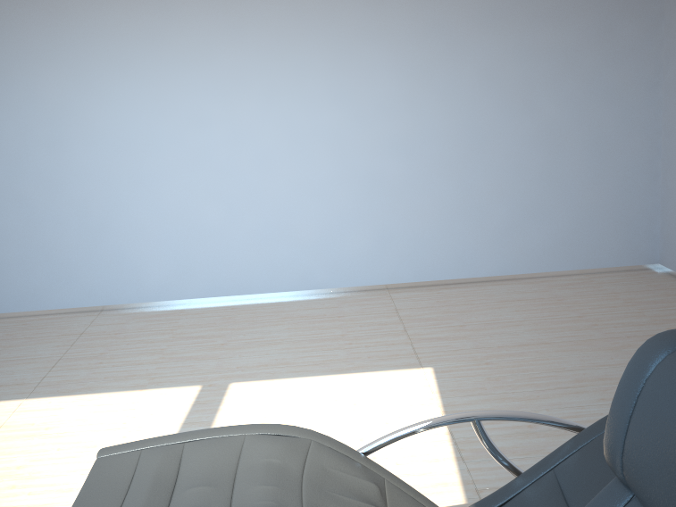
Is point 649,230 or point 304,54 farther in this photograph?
point 649,230

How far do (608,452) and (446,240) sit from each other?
17.1 feet

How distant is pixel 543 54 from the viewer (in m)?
6.31

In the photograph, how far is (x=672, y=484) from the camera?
4.03 ft

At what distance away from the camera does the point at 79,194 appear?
20.8 feet

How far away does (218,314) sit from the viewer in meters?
6.21

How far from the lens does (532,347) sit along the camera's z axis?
501 centimetres

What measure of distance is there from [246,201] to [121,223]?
1031 millimetres

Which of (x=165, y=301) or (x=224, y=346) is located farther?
(x=165, y=301)

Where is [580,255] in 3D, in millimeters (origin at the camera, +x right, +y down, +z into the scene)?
(2031, 19, 6671)

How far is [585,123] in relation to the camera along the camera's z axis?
254 inches

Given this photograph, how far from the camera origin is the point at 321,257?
6.56 metres

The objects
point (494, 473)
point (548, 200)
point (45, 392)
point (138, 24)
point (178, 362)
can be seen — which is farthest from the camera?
point (548, 200)

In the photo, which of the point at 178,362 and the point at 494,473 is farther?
the point at 178,362

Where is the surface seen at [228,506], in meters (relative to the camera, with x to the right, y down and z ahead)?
(-0.28, 0.64, 2.01)

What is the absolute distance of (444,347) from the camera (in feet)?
16.8

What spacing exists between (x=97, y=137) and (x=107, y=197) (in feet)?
1.58

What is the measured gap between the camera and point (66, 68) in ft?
20.2

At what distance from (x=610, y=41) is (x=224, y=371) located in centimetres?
400

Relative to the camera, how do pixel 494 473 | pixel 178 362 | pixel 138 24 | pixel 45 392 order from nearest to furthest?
pixel 494 473 < pixel 45 392 < pixel 178 362 < pixel 138 24

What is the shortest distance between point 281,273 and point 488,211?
70.2 inches

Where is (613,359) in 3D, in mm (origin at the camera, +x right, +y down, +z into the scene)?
(1641, 630, 4727)

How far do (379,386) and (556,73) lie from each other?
10.6 ft
